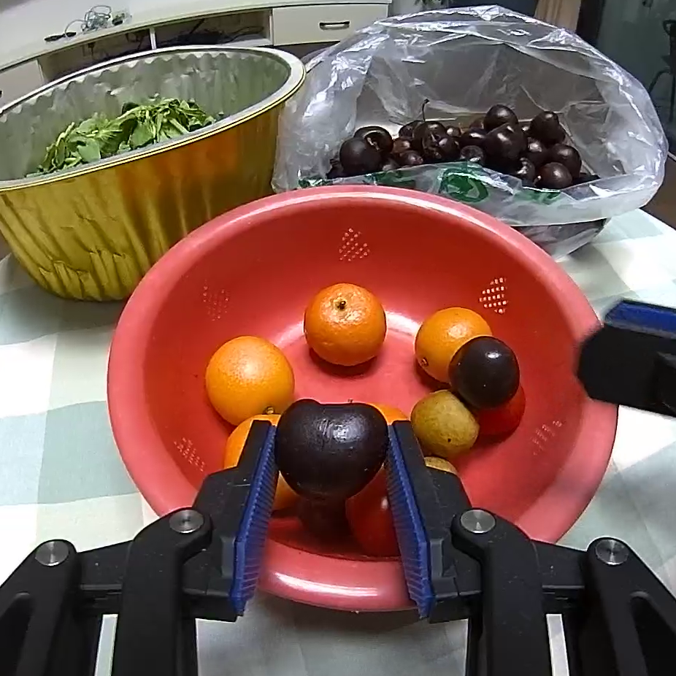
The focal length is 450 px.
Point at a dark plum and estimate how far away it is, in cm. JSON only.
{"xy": [331, 447], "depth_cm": 11.0}
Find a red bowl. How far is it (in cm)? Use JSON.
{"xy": [563, 321], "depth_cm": 17.5}
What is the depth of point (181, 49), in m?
0.325
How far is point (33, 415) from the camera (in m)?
0.195
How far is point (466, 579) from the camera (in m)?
0.067
